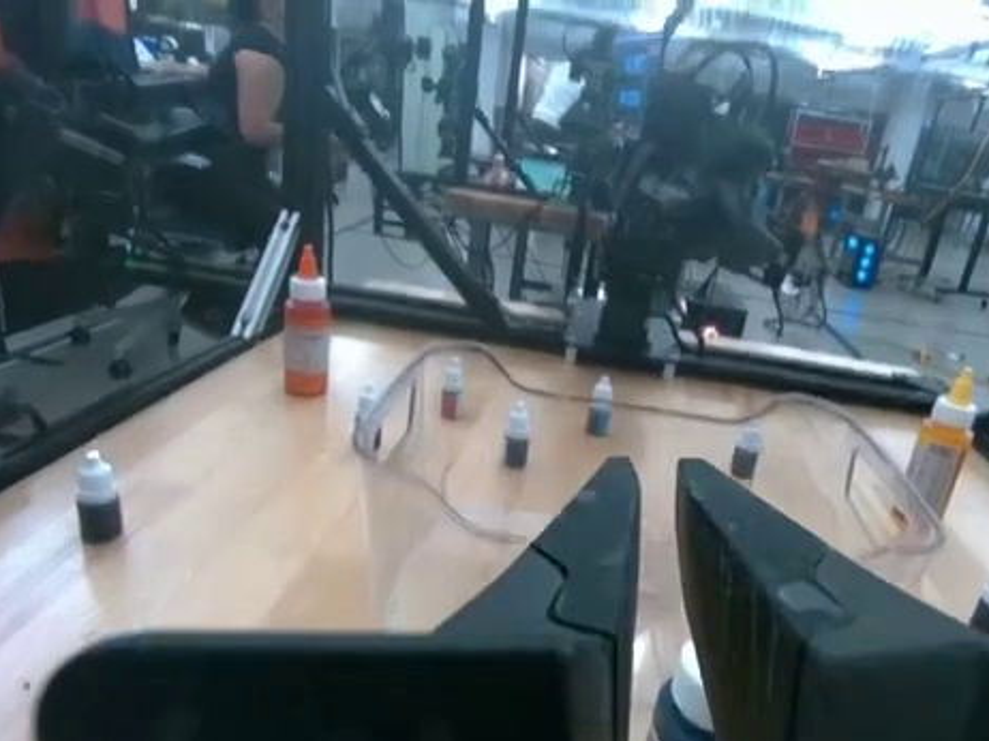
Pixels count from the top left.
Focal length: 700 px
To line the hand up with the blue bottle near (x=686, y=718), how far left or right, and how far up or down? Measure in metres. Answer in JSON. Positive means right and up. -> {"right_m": 0.021, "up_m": -0.112}
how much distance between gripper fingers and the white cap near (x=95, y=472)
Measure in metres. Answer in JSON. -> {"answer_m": 0.360}
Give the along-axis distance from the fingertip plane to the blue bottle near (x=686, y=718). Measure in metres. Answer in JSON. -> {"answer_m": 0.065}
